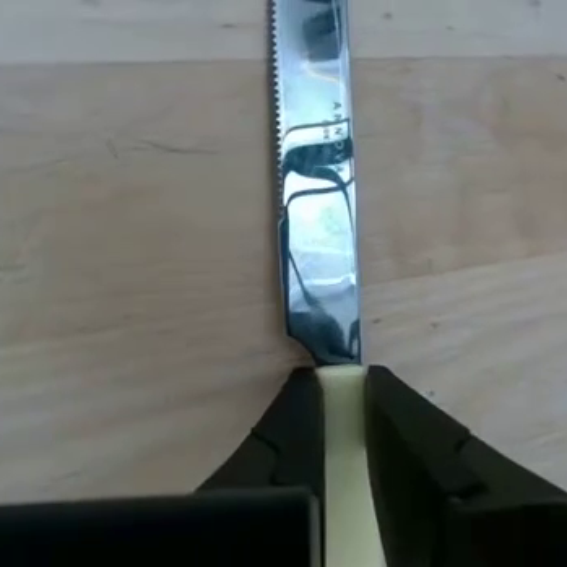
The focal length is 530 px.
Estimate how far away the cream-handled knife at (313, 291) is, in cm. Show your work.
Physical size ≈ 1.3 cm
Edges: (284, 293), (358, 288)
Size in pixels = √((358 - 284)² + (293 - 288)²) = 74 px
Distance from the camera = focal length × physical size / size in pixels = 530 × 1.3 / 74 = 9.3 cm
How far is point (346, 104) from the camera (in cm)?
8.8
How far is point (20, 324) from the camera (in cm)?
7.5
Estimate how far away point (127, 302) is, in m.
0.079
